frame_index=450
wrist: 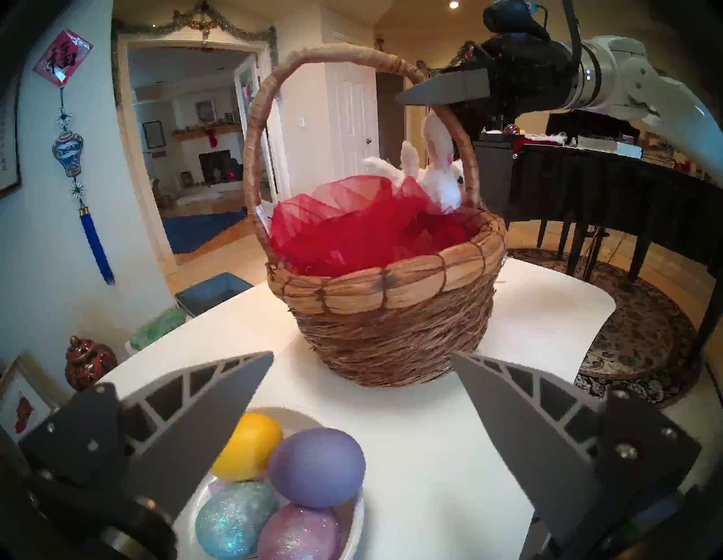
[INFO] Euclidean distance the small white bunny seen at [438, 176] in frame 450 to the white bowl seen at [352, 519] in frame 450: 28.8 cm
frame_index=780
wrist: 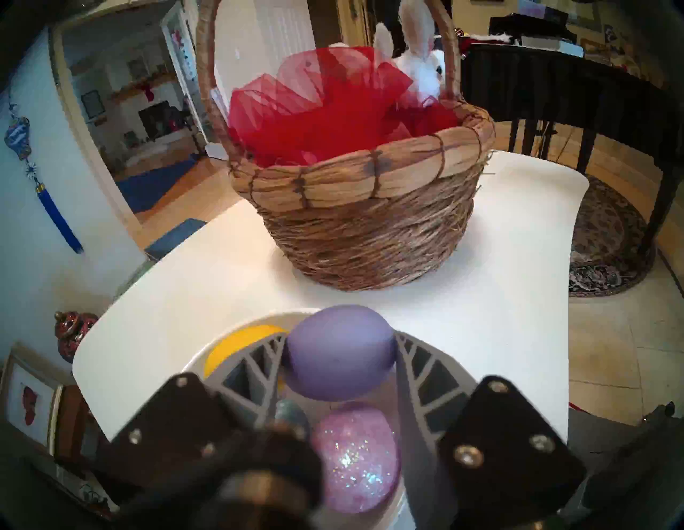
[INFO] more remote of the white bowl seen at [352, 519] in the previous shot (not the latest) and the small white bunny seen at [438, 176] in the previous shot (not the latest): The small white bunny
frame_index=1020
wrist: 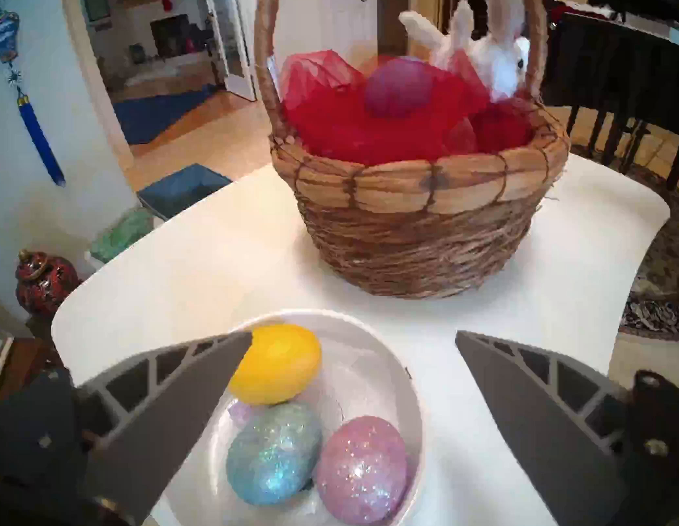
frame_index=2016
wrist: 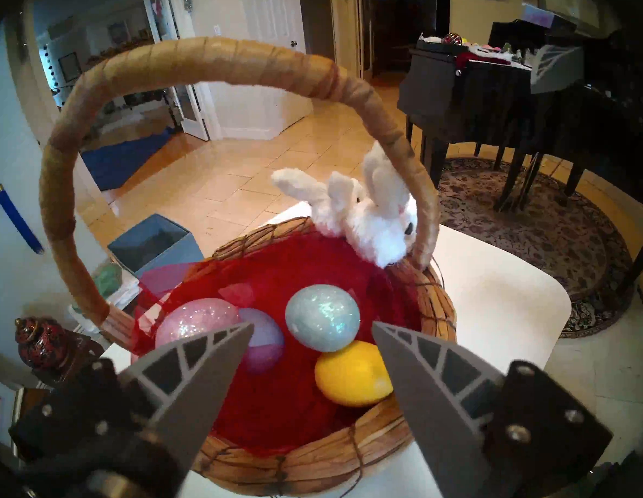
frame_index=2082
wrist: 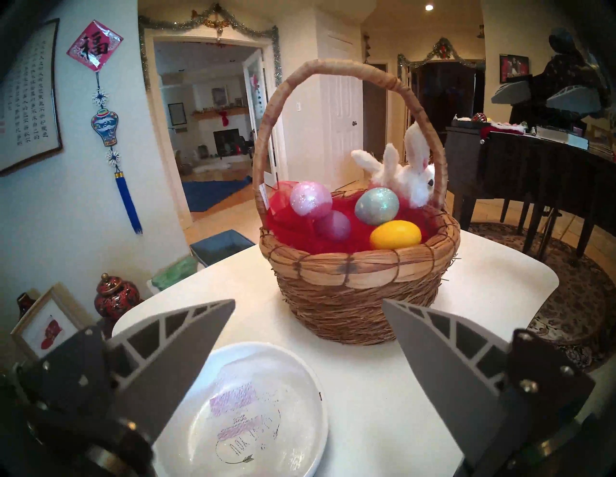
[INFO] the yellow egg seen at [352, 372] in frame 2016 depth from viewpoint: 14.7 cm
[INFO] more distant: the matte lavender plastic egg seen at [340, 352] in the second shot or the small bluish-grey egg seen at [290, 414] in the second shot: The small bluish-grey egg
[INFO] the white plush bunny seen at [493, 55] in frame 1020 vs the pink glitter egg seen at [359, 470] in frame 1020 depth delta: 11.2 cm
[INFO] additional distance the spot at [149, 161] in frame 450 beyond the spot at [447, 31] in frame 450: 100.6 cm
